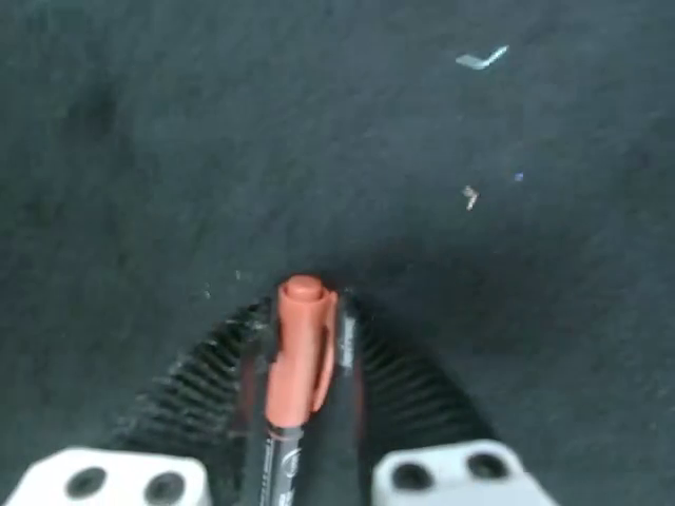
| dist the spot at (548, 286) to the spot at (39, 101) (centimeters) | 13 |
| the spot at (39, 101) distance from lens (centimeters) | 11 |
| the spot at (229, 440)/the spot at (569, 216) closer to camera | spot at (229, 440) |
